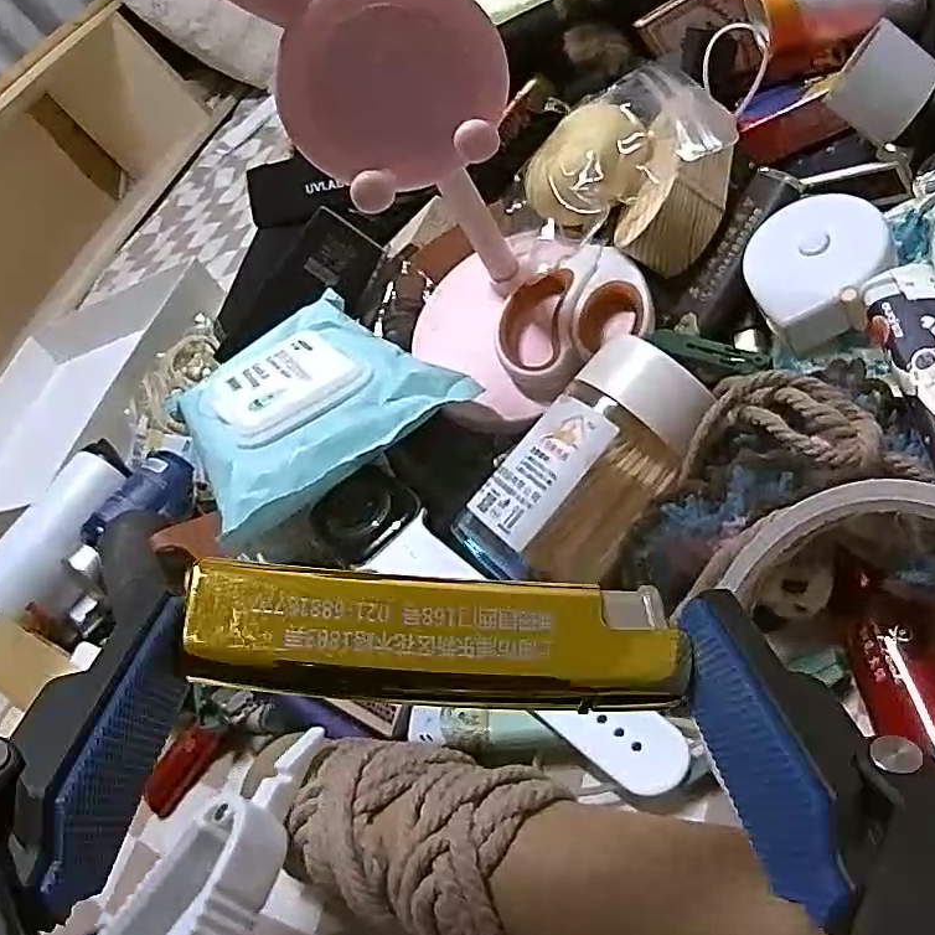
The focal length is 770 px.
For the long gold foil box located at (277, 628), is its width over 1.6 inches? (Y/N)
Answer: N
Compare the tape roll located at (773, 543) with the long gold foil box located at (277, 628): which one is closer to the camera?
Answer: The long gold foil box is the nearer one.
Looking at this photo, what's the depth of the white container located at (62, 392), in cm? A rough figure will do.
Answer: Approximately 74 centimetres.
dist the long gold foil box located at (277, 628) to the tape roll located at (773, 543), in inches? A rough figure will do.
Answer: 4 inches
